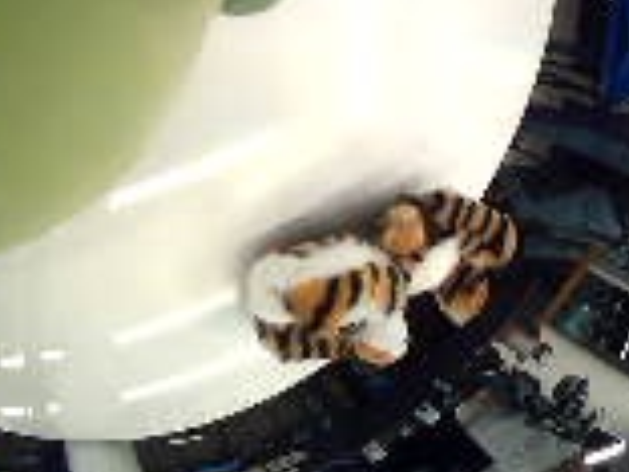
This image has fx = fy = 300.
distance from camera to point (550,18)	22.7 cm
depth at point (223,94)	11.1 cm
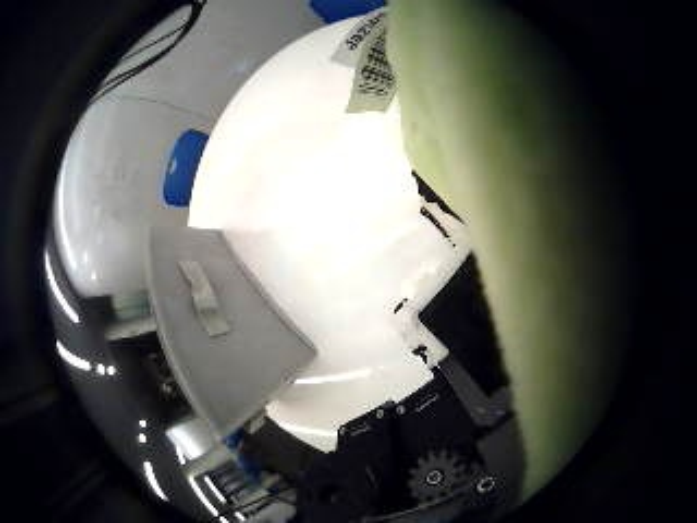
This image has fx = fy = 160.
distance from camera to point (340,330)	18.8 cm
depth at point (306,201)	19.8 cm
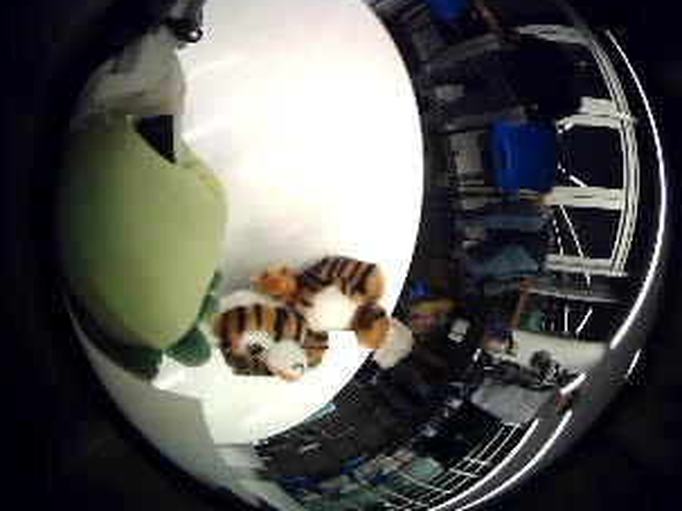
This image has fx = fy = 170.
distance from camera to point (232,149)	12.1 cm
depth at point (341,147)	17.1 cm
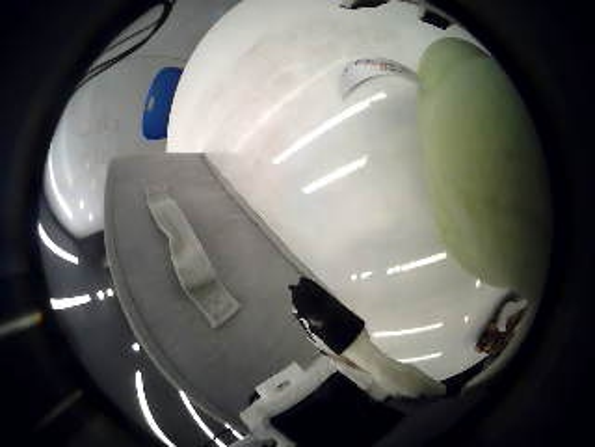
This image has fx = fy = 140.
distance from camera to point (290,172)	13.3 cm
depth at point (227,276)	10.3 cm
